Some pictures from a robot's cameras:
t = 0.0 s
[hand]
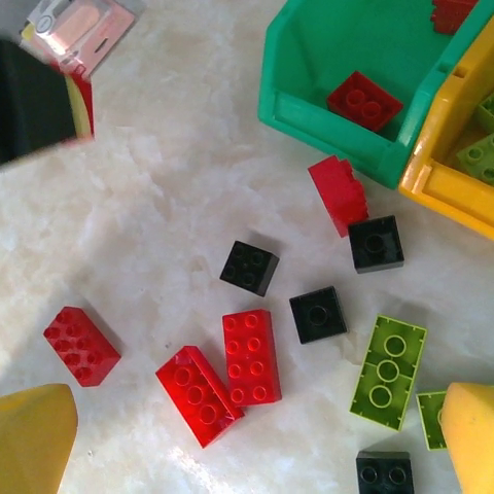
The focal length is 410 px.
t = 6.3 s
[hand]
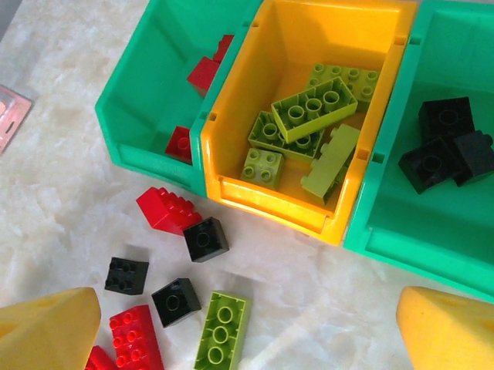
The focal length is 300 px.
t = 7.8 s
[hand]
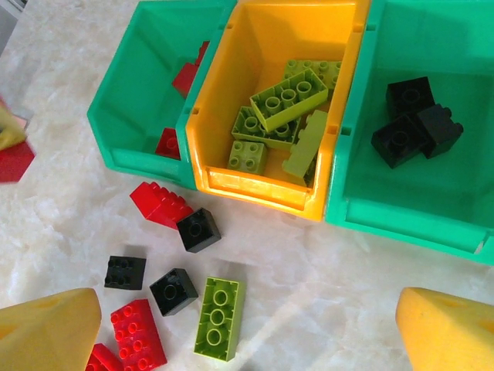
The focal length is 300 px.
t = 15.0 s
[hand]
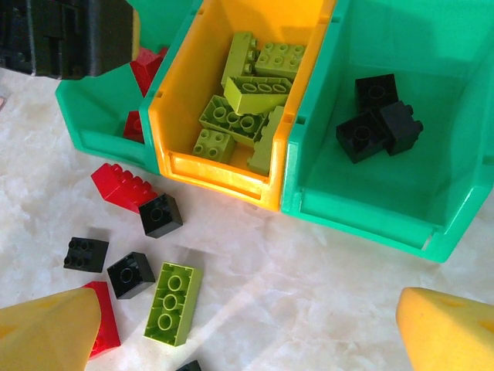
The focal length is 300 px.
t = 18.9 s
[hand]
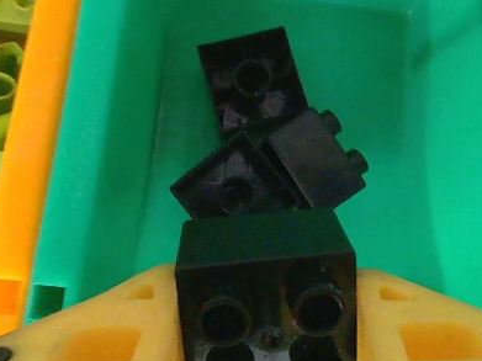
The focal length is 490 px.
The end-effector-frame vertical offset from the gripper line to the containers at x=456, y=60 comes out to nineteen millimetres up.
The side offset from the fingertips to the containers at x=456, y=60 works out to sixty-four millimetres right.
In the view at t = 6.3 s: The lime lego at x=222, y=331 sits one hundred eighty-four millimetres from the gripper's fingertips.
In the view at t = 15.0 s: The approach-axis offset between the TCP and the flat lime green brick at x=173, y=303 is one hundred twenty-seven millimetres.
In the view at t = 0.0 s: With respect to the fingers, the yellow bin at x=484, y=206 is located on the right.
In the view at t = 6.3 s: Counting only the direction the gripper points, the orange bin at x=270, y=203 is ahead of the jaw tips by one hundred forty-six millimetres.
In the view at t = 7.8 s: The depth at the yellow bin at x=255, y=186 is two hundred sixty-one millimetres.
